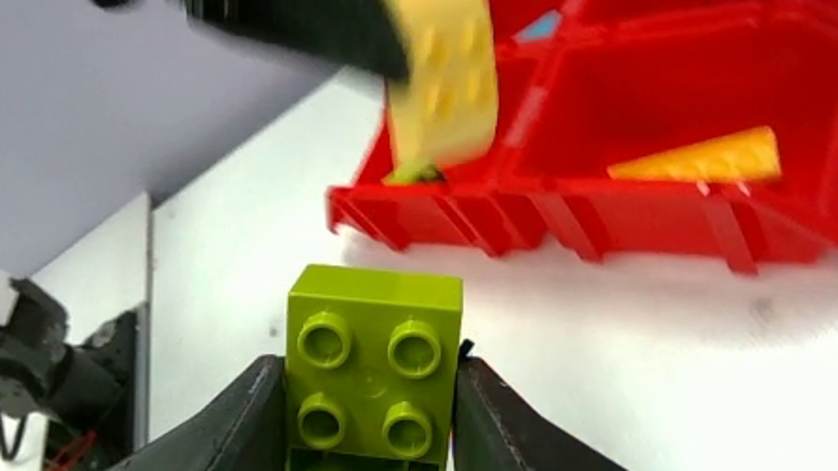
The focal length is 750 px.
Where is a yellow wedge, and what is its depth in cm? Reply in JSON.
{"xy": [695, 157], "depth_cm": 44.3}
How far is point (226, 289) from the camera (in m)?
0.68
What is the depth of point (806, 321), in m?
0.37
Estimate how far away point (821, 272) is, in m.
0.38
